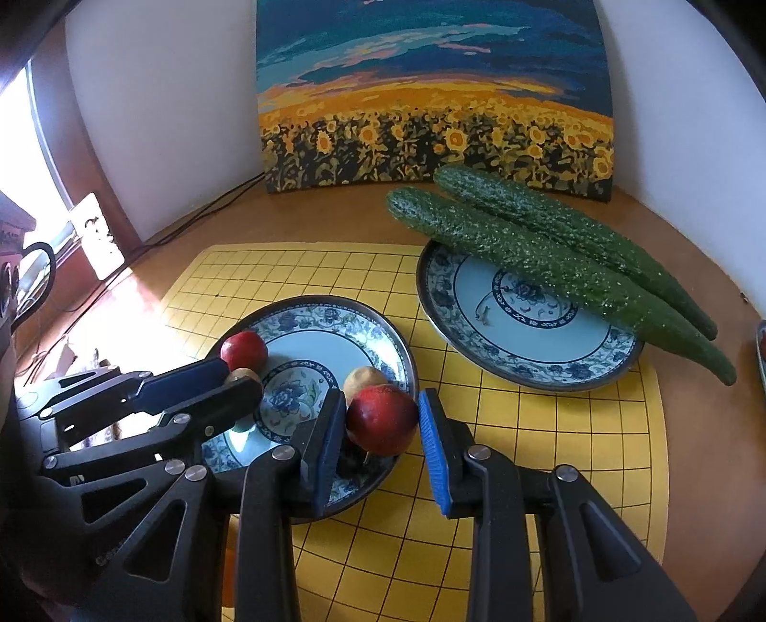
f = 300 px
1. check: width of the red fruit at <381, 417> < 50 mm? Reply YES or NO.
YES
